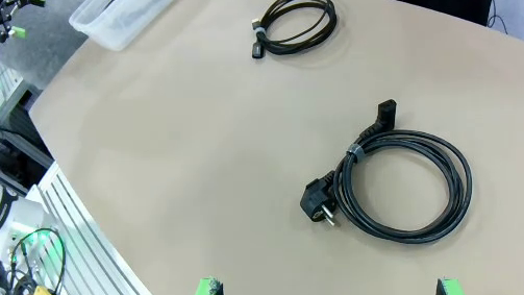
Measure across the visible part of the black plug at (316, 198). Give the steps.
Actual size ~ 3.8 cm
Edge pixels: (301, 198), (334, 198)
Apparent size = 334 - 301 = 33 px
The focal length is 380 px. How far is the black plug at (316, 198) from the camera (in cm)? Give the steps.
Depth = focal length * actual size / apparent size = 380 * 3.8 / 33 = 43.8 cm
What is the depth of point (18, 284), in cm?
71.3
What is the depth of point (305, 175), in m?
0.479
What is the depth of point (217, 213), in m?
0.493
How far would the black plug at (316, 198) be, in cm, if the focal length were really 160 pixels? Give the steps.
Depth = focal length * actual size / apparent size = 160 * 3.8 / 33 = 18.4 cm
